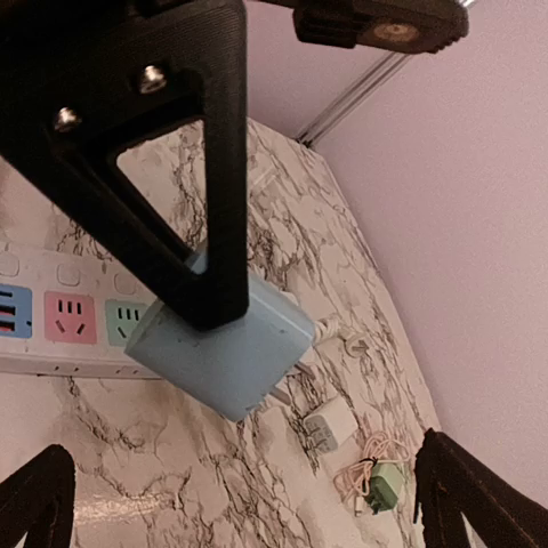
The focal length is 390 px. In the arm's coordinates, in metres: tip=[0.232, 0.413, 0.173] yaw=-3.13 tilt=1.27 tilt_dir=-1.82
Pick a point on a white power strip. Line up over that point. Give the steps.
White power strip: pixel (34, 311)
Going straight down, the gripper lands at: (65, 503)
Error right in the picture ≈ -0.050 m
Error up in the picture ≈ 0.101 m
Picture right, in the arm's axes = (cos(yaw), sin(yaw)) = (cos(-3.13), sin(-3.13)) = (-1.000, -0.012)
Picture up, in the arm's axes = (-sin(yaw), cos(yaw)) = (0.012, -1.000)
Move = error right × picture right + error up × picture up = -0.050 × (-1.000, -0.012) + 0.101 × (0.012, -1.000) = (0.051, -0.100) m
New position = tip + move = (0.232, 0.413) + (0.051, -0.100) = (0.283, 0.313) m
Distance to move = √(0.051² + (-0.100)²) = 0.112 m
Already lined up (within 0.02 m)? 0.112 ≥ 0.02, so no
